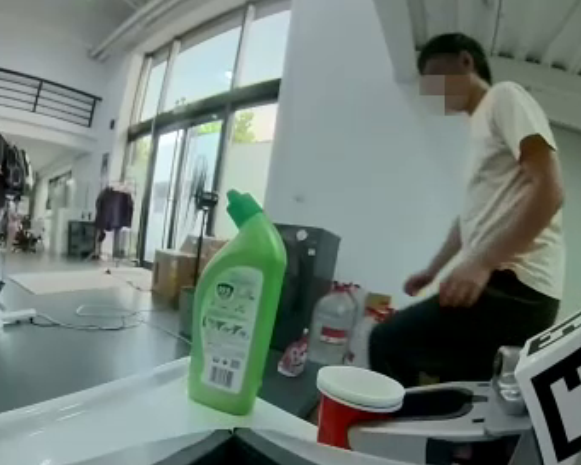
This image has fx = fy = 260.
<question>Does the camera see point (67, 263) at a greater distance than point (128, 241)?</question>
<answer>No.</answer>
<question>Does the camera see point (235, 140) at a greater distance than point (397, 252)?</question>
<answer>Yes.</answer>
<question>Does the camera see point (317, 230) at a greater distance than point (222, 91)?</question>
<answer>No.</answer>
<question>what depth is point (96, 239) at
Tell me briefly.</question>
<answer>3.82 m.</answer>
